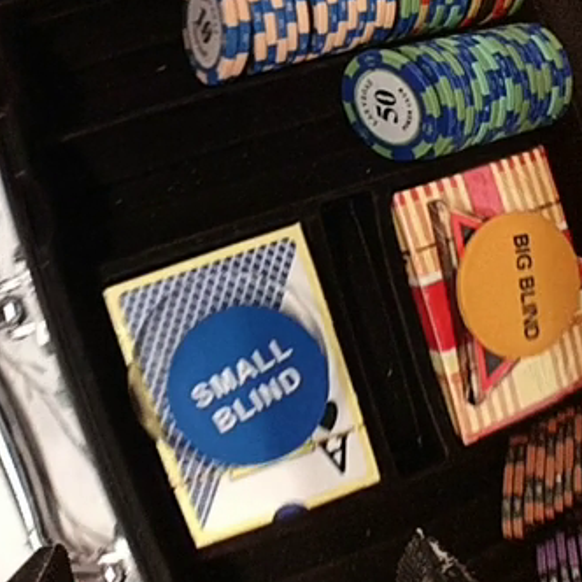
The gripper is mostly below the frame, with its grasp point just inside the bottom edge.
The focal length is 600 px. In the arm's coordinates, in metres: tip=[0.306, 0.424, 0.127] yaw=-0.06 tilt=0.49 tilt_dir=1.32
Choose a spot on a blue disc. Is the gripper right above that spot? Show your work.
Blue disc: at (248, 372)
Spot straight below the gripper: (210, 458)
Error right in the picture ≈ 0.011 m
Error up in the picture ≈ 0.026 m
Picture right, in the arm's axes = (cos(yaw), sin(yaw)) = (cos(-0.06), sin(-0.06)) = (0.998, -0.060)
Picture up, in the arm's axes = (-sin(yaw), cos(yaw)) = (0.060, 0.998)
Move = error right × picture right + error up × picture up = 0.011 × (0.998, -0.060) + 0.026 × (0.060, 0.998) = (0.013, 0.025) m
New position = tip + move = (0.306, 0.424) + (0.013, 0.025) = (0.319, 0.449) m
Distance to move = √(0.013² + 0.025²) = 0.028 m
Lined up (within 0.02 m)? 0.028 ≥ 0.02, so no
